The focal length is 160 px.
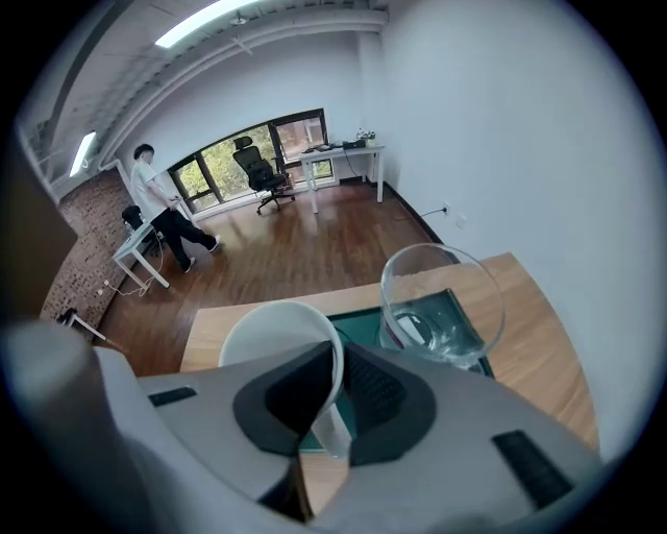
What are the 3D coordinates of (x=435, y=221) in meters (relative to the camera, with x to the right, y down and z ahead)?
(0.954, -0.412, 1.351)

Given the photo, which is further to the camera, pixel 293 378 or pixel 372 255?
pixel 372 255

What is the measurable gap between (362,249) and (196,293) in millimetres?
1845

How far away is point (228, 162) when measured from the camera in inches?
93.34

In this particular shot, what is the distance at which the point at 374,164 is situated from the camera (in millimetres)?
2136

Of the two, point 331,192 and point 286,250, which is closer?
point 286,250

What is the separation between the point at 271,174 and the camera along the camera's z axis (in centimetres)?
209.6

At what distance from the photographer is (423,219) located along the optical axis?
153.9 centimetres

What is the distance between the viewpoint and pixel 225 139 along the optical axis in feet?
6.67

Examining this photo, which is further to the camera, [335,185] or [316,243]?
[335,185]

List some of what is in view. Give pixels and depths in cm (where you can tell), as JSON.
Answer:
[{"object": "person", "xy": [157, 210]}, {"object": "cup wall", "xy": [282, 335], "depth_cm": 10.8}, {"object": "box", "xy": [360, 318]}, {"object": "clear glass cup", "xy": [443, 297]}]

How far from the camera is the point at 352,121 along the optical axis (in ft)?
6.73

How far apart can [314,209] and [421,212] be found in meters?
1.33

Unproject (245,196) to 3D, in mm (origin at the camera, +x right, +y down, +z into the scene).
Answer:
(-1916, -1425, 2900)

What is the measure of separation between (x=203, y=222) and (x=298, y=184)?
219.5cm

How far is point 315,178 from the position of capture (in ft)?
9.22

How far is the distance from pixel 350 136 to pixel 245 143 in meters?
1.71

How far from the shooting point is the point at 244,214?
8.199 ft
